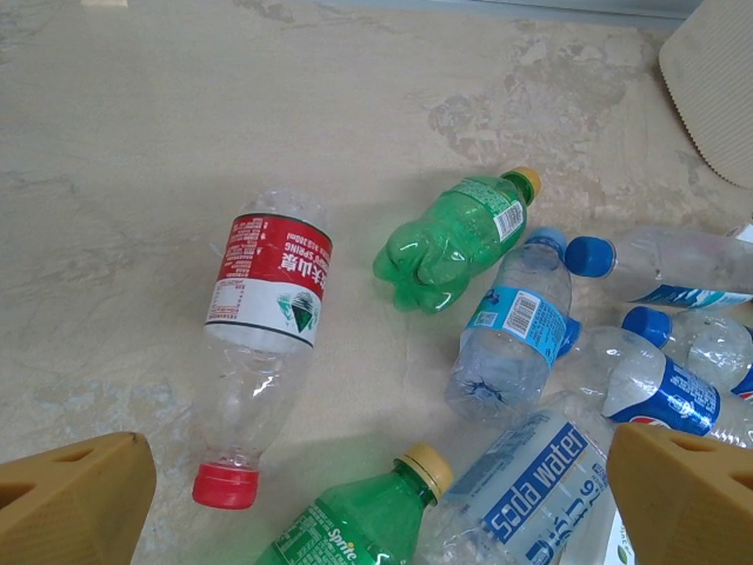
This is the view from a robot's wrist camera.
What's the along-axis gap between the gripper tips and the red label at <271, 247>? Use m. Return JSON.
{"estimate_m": 0.162}
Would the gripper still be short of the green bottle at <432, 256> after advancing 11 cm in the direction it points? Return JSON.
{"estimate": true}
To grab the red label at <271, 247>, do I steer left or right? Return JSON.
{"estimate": "left"}
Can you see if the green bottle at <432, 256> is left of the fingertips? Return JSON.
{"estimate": false}
